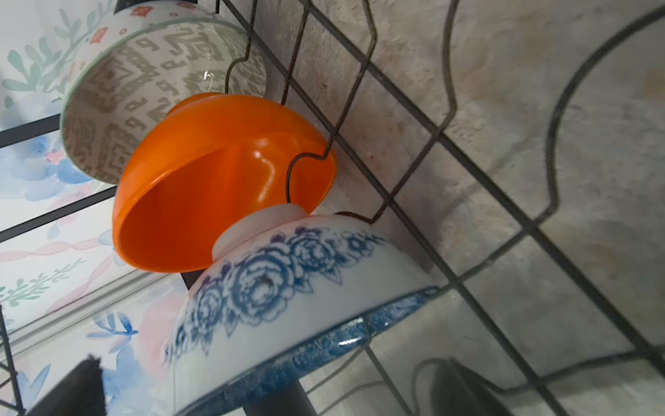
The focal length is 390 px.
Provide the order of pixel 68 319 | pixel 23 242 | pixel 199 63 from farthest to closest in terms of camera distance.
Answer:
pixel 68 319
pixel 23 242
pixel 199 63

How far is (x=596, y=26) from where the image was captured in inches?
4.21

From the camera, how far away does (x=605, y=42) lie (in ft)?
0.352

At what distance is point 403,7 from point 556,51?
0.174ft

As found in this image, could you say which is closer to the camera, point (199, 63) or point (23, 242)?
point (199, 63)

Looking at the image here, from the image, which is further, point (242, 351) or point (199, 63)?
point (199, 63)

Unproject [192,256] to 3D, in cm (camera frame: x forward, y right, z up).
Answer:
(22.2, -8.2, -2.6)

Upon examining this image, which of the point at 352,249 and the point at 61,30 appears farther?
the point at 61,30

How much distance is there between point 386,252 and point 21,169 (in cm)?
41.9

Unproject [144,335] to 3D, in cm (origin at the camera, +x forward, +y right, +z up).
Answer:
(70.8, -34.9, -21.9)

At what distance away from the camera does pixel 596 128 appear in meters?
0.118

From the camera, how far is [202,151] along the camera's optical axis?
0.144 m

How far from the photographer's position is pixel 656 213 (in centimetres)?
11.9

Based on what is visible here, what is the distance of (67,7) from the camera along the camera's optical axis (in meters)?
0.273

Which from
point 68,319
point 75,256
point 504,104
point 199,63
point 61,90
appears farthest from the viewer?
point 68,319

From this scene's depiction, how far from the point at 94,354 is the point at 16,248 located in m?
0.282

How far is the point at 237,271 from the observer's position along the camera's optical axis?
5.28 inches

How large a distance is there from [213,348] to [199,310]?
0.017 meters

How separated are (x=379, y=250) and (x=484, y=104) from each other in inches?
2.27

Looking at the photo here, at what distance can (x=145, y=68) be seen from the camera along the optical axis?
0.233m

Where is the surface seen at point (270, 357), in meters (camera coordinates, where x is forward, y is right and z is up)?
(0.116, -0.019, -0.039)

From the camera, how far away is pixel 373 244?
143 millimetres

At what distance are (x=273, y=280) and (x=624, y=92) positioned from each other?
10.5 cm
